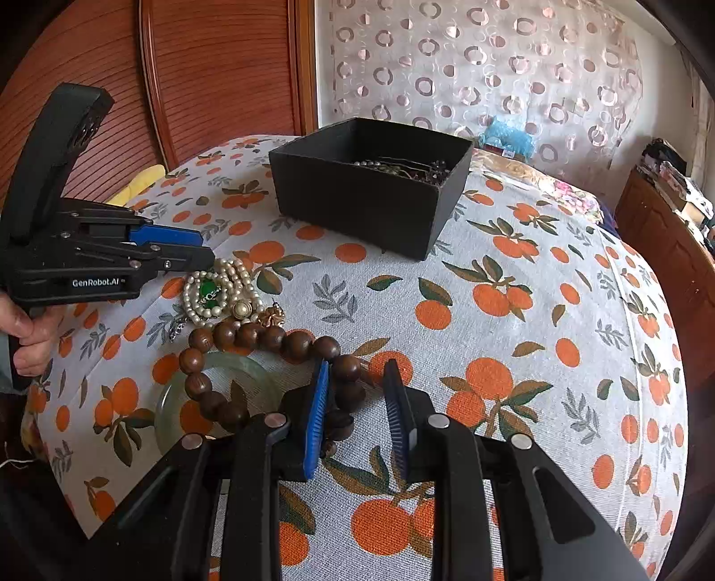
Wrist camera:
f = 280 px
the spot at x=446, y=335 distance from lens	5.6 inches.
the spot at x=478, y=342 → the spot at x=446, y=335 length	0.8 inches.
range to the spot at x=510, y=262	7.1 inches.
the spot at x=543, y=140 observed depth	51.3 inches.
the spot at x=156, y=238 camera range	6.1 inches.
the spot at x=258, y=352 range from camera	5.3 inches.
